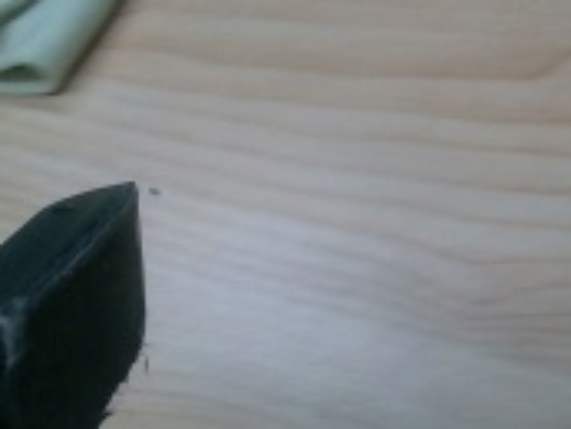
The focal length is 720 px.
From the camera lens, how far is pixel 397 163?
163 mm

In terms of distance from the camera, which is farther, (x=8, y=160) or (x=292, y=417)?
(x=8, y=160)

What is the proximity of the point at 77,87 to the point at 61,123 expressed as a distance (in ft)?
0.048

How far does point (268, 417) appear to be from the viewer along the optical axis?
0.134 m

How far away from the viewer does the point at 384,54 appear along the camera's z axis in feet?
0.611

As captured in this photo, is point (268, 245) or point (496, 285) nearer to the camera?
point (496, 285)

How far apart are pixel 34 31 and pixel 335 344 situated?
14.0 cm

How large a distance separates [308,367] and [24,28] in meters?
0.146

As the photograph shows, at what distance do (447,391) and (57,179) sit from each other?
11.3cm

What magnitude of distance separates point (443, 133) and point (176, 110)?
0.238 feet

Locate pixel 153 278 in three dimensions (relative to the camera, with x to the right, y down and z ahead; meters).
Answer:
(-0.029, 0.014, 0.161)

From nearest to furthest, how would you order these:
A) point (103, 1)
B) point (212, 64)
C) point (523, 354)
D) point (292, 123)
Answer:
point (523, 354), point (292, 123), point (212, 64), point (103, 1)

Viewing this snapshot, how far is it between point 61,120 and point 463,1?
0.379 feet

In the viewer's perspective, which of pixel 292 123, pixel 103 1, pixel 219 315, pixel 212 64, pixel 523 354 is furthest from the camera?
pixel 103 1

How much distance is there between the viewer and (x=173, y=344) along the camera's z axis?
0.149 m

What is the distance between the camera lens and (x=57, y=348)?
0.075 m

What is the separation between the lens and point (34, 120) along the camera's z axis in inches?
8.12

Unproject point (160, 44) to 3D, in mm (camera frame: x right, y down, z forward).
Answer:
(-37, -50, 214)

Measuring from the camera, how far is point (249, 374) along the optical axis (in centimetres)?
14.1

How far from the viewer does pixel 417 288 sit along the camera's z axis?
0.467 feet

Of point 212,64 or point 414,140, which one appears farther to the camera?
point 212,64

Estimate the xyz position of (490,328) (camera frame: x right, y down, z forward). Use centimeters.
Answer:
(3.9, 2.1, 13.3)

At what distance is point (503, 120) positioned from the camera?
0.163 metres
